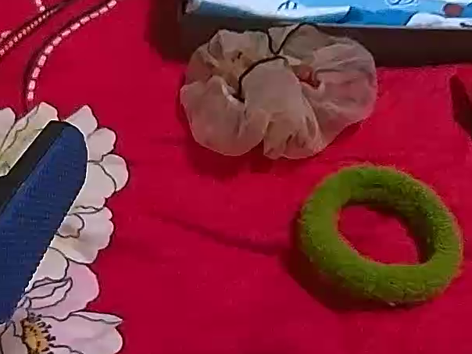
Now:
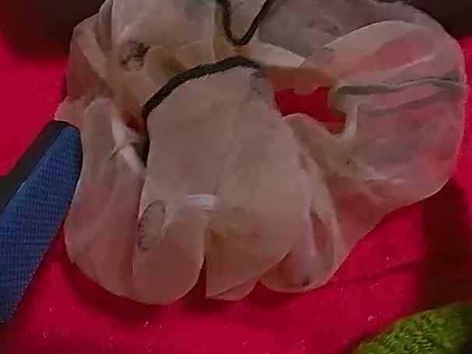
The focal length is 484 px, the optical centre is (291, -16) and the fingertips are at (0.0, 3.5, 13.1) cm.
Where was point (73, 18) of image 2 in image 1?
[198, 42]
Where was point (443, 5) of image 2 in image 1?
[374, 46]
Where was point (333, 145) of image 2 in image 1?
[314, 94]
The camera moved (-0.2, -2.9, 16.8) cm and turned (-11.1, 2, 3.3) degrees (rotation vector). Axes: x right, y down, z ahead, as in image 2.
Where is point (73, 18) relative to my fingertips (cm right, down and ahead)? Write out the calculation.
In image 1: (198, 42)
Lens distortion: too large to triangulate
Depth ≈ 13.9 cm
Right of the camera ≈ -6.8 cm
Down from the camera ≈ 1.0 cm
From the fingertips = (right, down, depth) − fingertips = (-6.8, 1.0, 13.9) − (0.0, 3.5, 13.1) = (-6.8, -2.5, 0.8) cm
Would closing now pinch that exact spot? no
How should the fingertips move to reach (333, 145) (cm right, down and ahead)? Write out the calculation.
In image 1: (314, 94)
Lens distortion: small
With the camera's turn undone = (314, 94) rotated by (11.1, -2, -3.3) degrees = (300, -3)
Shift in y = -3 − 145 = -148 px
Pixels from centre = -3 − (-16) = 13 px
Depth = (focal length × move down − pixels from centre × move ahead) / shift = (484 × (-2.9) − 13 × 16.8) / (-148) = (-1403.6 − 218.4) / (-148) = -1622 / (-148) = 11.0 cm
Right of the camera ≈ 1.0 cm
Down from the camera ≈ 3.8 cm
From the fingertips = (right, down, depth) − fingertips = (1.0, 3.8, 11.0) − (0.0, 3.5, 13.1) = (1.0, 0.3, -2.1) cm
Would closing now pinch that exact spot? yes
